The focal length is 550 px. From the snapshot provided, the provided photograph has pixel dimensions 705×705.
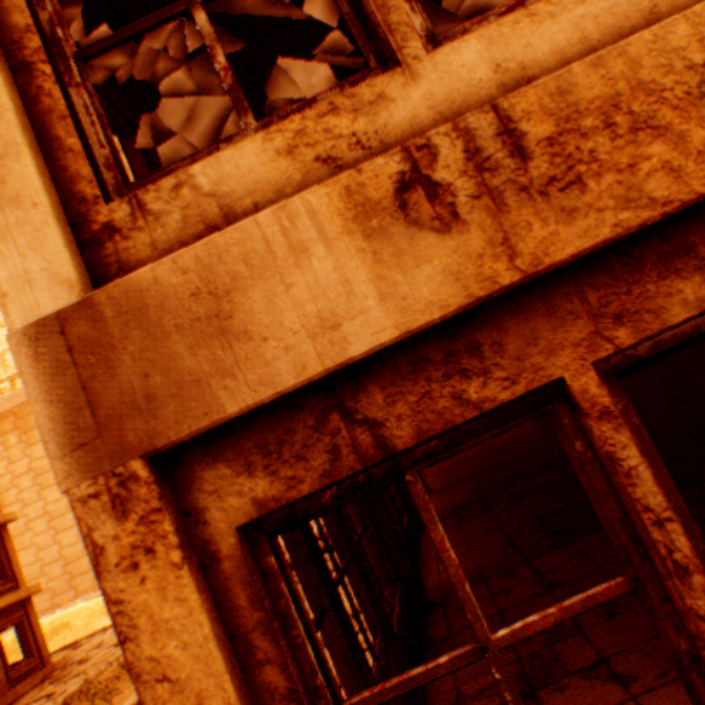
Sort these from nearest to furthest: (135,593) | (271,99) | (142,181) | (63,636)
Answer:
(135,593)
(142,181)
(271,99)
(63,636)

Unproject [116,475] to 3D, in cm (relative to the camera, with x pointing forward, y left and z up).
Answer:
(210, 87, -46)

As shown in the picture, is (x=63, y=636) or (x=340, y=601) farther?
(x=63, y=636)

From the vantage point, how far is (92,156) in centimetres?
244

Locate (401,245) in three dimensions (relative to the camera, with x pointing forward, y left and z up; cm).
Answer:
(208, -19, 41)

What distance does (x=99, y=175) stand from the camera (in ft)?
7.92

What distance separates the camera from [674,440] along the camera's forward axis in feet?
29.7

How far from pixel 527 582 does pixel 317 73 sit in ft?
19.0

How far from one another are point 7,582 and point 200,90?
23.9m

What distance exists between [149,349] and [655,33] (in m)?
2.28

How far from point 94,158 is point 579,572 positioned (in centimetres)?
562

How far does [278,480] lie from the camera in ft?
7.05

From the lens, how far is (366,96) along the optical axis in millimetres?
2298

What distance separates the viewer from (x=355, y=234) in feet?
6.90

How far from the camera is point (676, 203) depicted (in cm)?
198

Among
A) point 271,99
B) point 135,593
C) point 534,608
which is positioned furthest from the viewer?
point 271,99

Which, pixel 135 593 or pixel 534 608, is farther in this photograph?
pixel 534 608

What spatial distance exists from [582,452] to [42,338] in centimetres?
213

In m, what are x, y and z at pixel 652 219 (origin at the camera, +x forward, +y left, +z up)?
(1.99, -1.10, 0.49)

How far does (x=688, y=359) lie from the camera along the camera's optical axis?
9.16 meters

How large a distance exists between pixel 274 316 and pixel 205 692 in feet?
4.42

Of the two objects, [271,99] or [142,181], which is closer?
[142,181]

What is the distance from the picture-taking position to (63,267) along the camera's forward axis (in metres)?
2.23
